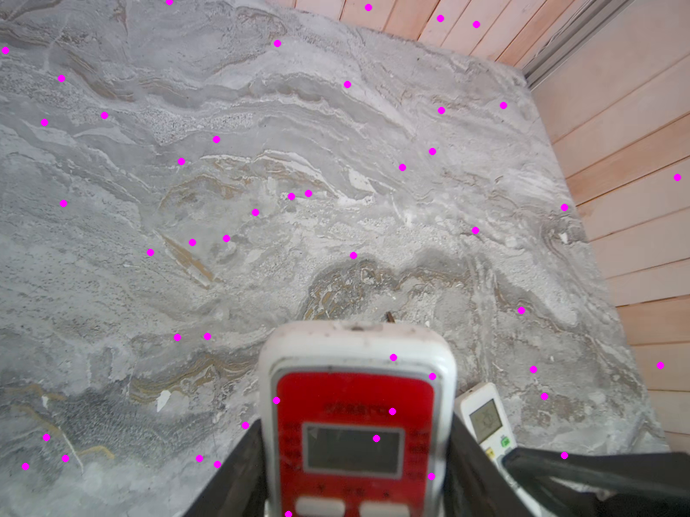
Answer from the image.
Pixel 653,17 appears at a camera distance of 0.43 m.
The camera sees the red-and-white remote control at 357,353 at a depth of 0.07 m.
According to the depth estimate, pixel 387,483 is 0.08 m from the camera.
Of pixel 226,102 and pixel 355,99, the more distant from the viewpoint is pixel 355,99.
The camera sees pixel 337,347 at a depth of 0.08 m.
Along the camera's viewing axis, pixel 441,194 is 0.37 m out.
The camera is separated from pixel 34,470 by 0.17 m.
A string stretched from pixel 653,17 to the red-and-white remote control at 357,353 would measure 0.69 m.
